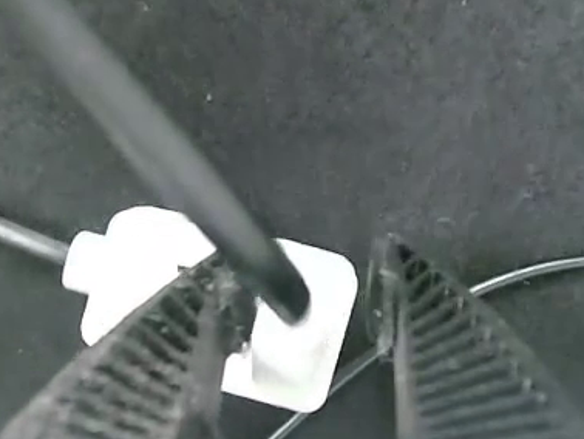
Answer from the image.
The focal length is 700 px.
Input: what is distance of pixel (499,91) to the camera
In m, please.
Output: Approximately 0.145m.
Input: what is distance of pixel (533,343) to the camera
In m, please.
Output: Approximately 0.148m.
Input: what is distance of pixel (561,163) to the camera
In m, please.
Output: Approximately 0.145m.
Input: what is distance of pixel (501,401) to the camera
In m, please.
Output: Approximately 0.092m.
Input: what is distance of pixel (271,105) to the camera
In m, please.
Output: Approximately 0.148m.
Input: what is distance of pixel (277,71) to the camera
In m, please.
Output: Approximately 0.147m.
